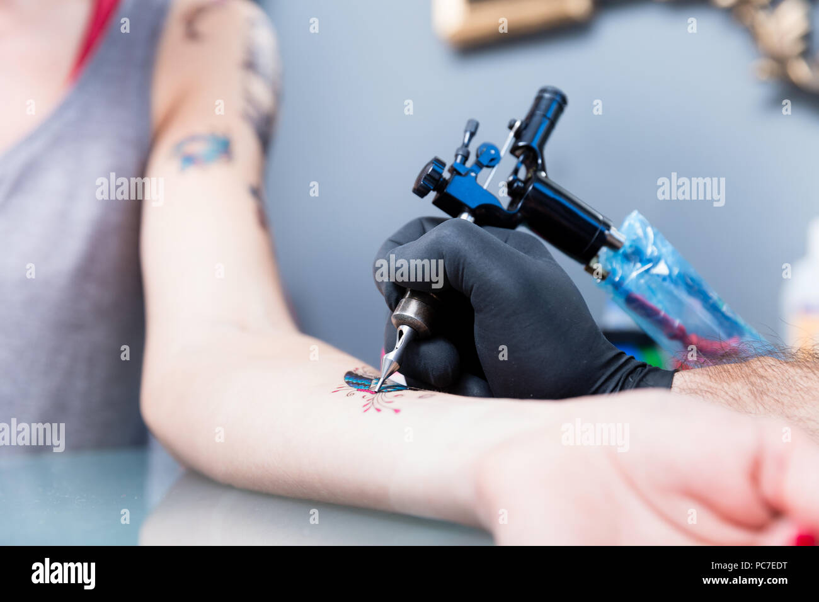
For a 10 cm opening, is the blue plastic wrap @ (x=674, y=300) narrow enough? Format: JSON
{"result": true}

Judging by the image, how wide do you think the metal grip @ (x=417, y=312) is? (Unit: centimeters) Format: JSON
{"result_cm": 2.3}

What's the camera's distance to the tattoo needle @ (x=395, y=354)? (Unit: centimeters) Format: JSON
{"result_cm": 38.4}

